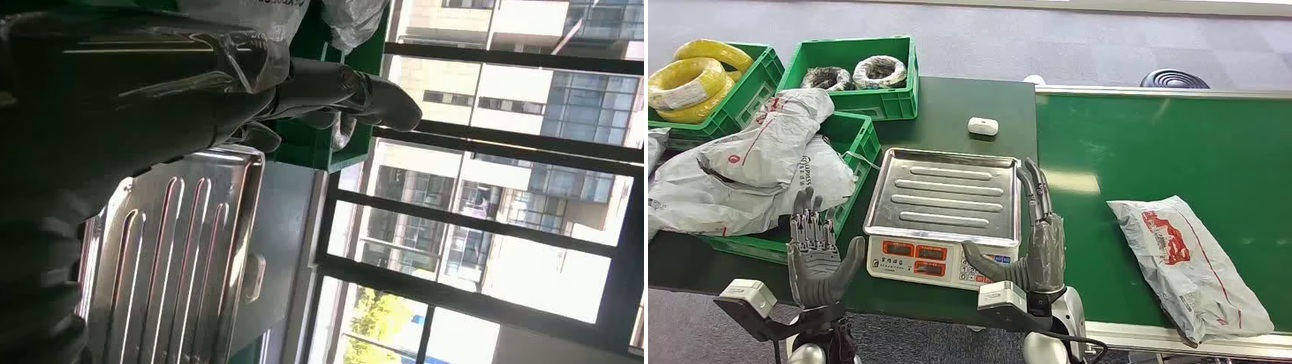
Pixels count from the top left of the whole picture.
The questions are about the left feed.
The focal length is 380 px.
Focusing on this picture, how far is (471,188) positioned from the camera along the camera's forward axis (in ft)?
6.836

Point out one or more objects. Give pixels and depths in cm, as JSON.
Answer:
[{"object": "tray", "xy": [169, 269], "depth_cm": 33.4}]

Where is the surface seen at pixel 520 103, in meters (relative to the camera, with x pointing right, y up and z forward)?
(1.063, 0.423, 2.035)

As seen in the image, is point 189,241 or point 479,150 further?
point 479,150

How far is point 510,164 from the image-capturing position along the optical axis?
2.012 meters

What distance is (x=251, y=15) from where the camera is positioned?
25.8cm

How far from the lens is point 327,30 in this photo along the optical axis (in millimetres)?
441

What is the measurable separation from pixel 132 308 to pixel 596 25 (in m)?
2.471

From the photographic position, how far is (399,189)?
7.341 feet

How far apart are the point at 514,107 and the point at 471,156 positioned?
34.2cm

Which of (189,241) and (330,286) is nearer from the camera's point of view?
(189,241)

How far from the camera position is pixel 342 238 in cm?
234.4

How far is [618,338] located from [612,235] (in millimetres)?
493

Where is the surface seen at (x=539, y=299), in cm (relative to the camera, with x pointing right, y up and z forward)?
(112.1, -61.1, 193.9)

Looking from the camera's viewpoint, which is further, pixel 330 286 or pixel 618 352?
pixel 330 286

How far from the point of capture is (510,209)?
2.003 metres

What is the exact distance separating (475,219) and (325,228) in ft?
2.904

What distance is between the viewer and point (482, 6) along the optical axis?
2.197 metres
